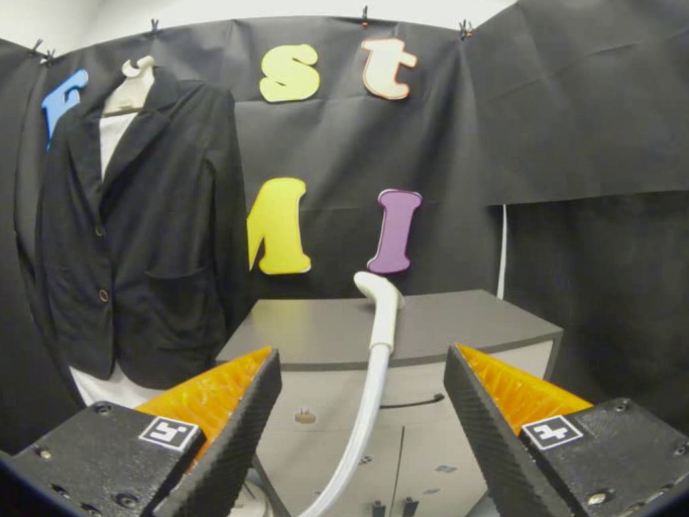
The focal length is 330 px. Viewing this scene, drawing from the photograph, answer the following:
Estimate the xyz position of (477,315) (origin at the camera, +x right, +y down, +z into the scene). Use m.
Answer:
(0.236, 0.122, 0.543)

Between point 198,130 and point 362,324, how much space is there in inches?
18.95

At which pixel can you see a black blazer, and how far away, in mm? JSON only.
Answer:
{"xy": [145, 239], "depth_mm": 452}

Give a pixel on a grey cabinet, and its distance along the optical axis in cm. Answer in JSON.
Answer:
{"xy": [460, 321], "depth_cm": 52.2}

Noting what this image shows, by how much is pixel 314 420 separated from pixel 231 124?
583 millimetres

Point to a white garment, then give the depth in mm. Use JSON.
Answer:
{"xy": [115, 130], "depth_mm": 442}

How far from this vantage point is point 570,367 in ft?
2.216

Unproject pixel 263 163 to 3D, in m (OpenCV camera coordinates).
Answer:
(-0.245, -0.319, 0.910)

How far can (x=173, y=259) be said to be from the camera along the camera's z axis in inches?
17.97

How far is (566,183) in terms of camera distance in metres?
0.610

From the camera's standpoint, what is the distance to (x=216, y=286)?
52.0 centimetres

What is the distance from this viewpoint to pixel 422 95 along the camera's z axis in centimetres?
92.1

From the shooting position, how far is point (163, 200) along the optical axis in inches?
17.99

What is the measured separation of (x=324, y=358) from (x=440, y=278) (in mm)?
697

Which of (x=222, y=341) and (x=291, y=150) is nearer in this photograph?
(x=222, y=341)

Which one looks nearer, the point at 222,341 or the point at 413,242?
the point at 222,341

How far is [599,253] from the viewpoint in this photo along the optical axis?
59.0 cm

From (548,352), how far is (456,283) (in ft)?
1.986

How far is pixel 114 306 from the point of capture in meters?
0.446
